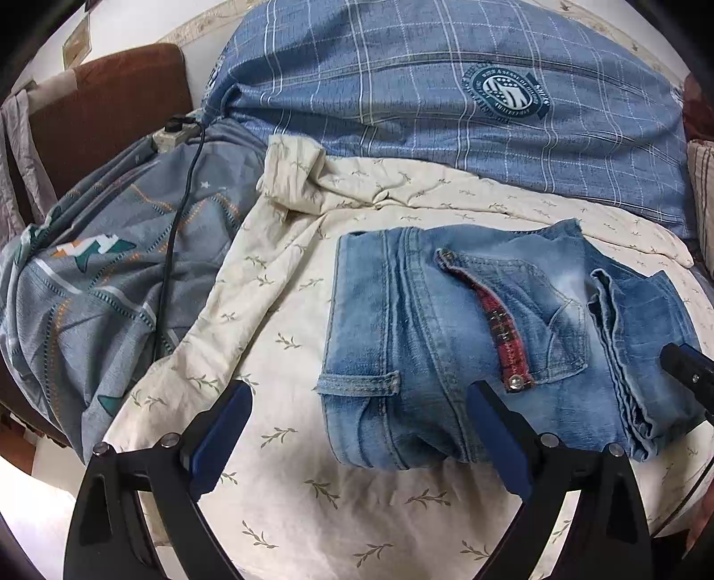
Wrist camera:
Please tell me the depth of the power strip at (172, 136) as seen from the camera. Reply in plain English.
Answer:
I'd say 333 mm.
What's the depth of the surface at (418, 365) in this frame? Reply in plain English.
Answer:
The depth is 153 mm.
Looking at this photo, what's the depth of the surface at (420, 364)? Reply in plain English.
Answer:
Roughly 153 mm from the viewpoint.
What distance is the jeans at (446, 335) from the camera at? Reply in plain English.
Answer:
Somewhere near 162 mm.
How far off is the jeans at (446, 335) from the red plaid trim strip at (504, 335)? Reply in plain English.
Answer:
Somewhere around 38 mm.
depth of the cream bed sheet at (277, 491)
Reply in plain English.
Answer:
I'd say 143 mm.
If I'm looking through this camera, how far away is the surface at (477, 323)? Reply in plain English.
Answer:
That's 163 mm.
